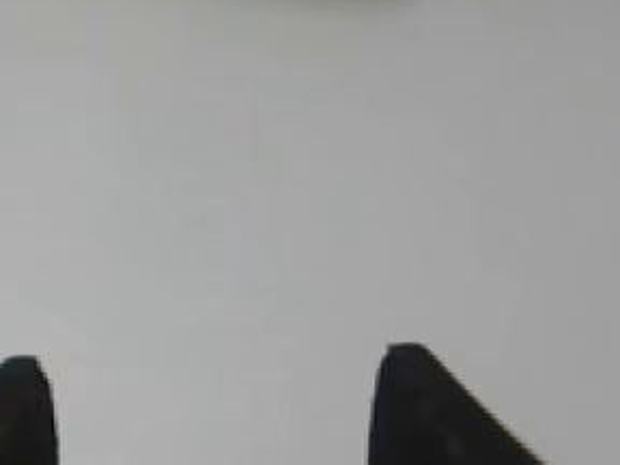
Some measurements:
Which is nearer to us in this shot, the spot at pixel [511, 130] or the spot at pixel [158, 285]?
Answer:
spot at pixel [158, 285]
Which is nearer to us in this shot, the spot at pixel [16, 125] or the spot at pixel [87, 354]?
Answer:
spot at pixel [87, 354]
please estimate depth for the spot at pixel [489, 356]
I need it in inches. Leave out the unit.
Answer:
15.7
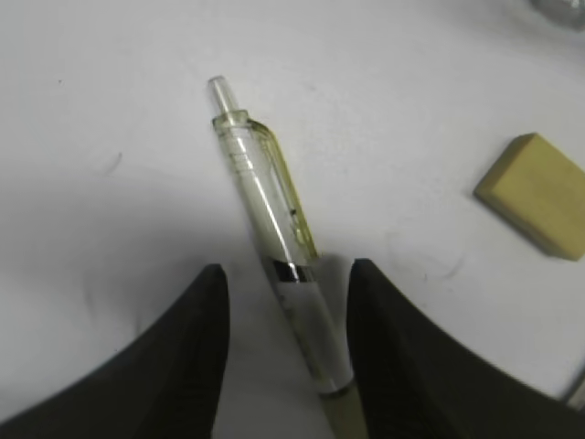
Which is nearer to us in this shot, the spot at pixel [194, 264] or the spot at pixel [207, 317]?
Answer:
spot at pixel [207, 317]
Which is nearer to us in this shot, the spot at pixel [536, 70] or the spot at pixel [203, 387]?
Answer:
spot at pixel [203, 387]
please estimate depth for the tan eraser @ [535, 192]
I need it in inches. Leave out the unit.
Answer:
4.9
